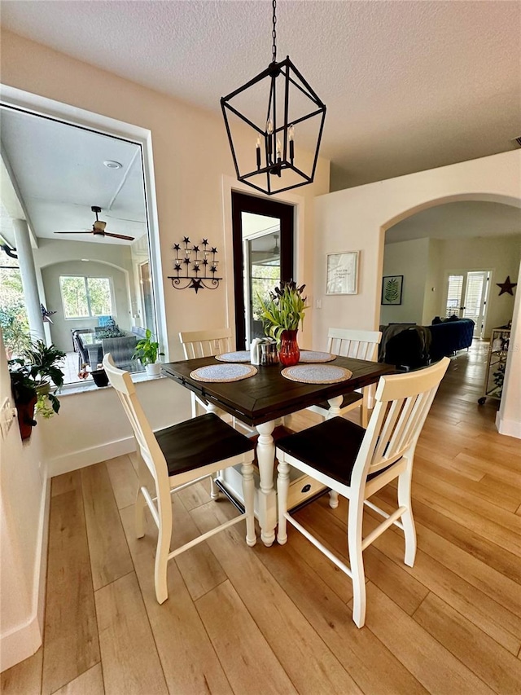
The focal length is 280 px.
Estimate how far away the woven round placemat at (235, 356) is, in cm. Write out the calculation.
Edge pixels: (216, 358), (250, 356)
Physical size ≈ 25.8 cm
Apparent size = √((250 - 216)² + (358 - 356)²) = 34 px
Distance = focal length · physical size / apparent size = 280 · 25.8 / 34 = 212.5 cm
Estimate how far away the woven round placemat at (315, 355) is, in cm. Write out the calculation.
Edge pixels: (299, 355), (335, 358)
Physical size ≈ 26.3 cm
Apparent size = √((335 - 299)² + (358 - 355)²) = 36 px
Distance = focal length · physical size / apparent size = 280 · 26.3 / 36 = 204.6 cm
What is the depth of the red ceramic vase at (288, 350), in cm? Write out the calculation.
Edge pixels: (288, 329), (288, 367)
Physical size ≈ 24.3 cm
Apparent size = 367 - 329 = 38 px
Distance = focal length · physical size / apparent size = 280 · 24.3 / 38 = 179.1 cm
